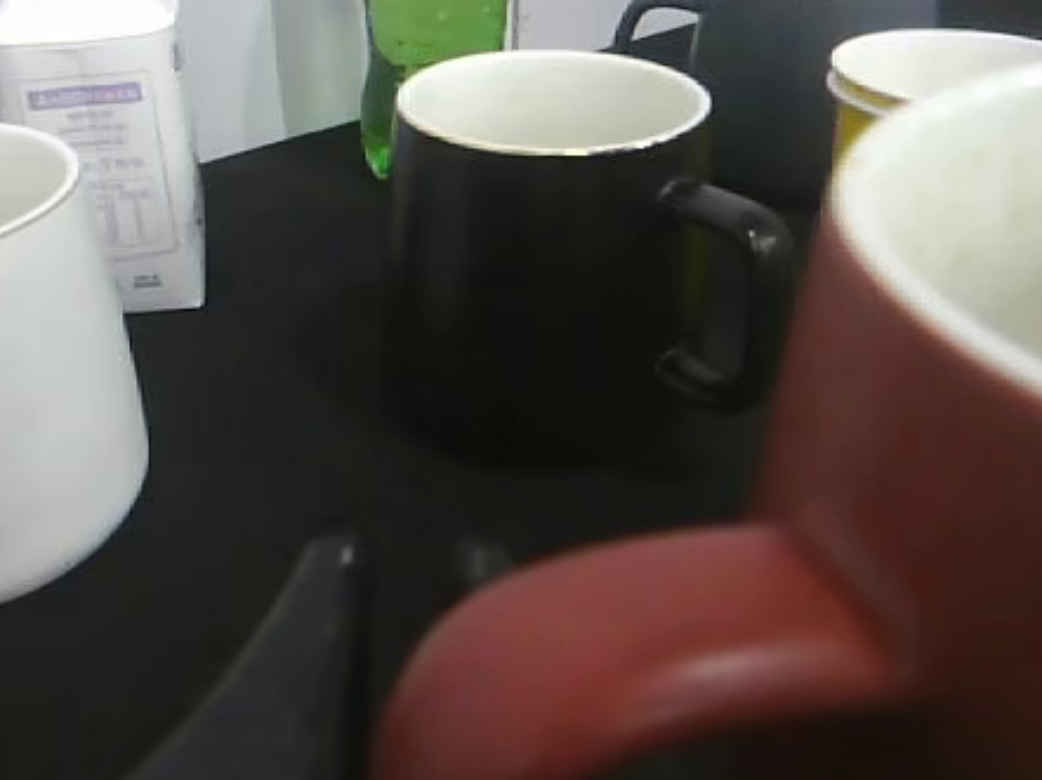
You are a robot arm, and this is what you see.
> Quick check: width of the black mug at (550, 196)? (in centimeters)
It measures about 9.8 cm.
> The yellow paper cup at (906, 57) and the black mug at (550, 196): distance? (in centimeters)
14.9 cm
